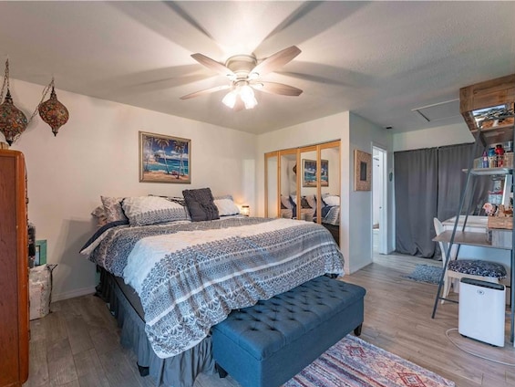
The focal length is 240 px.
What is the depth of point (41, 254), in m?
2.67
